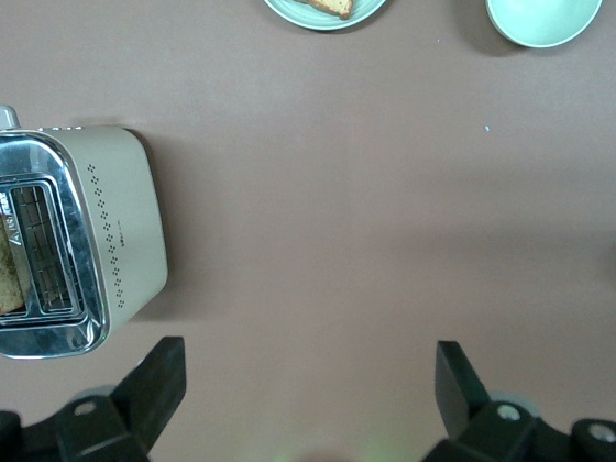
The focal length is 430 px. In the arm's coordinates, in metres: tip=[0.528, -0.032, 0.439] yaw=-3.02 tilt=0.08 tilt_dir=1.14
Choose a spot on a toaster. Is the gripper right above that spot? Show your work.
Toaster: pixel (76, 235)
Going straight down, the gripper lands at: (344, 197)
Offset right in the picture ≈ -0.273 m
Offset up in the picture ≈ -0.012 m
Picture right, in the arm's axes = (cos(yaw), sin(yaw)) = (cos(-3.02), sin(-3.02)) = (-0.993, -0.121)
Picture up, in the arm's axes = (-sin(yaw), cos(yaw)) = (0.121, -0.993)
Move = offset right * picture right + offset up * picture up = -0.273 * (-0.993, -0.121) + (-0.012) * (0.121, -0.993) = (0.270, 0.045) m
New position = tip + move = (0.528, -0.032) + (0.270, 0.045) = (0.798, 0.013) m
Distance to move = sqrt(0.270^2 + 0.045^2) = 0.274 m
Lined up (within 0.02 m)? 0.274 >= 0.02, so no
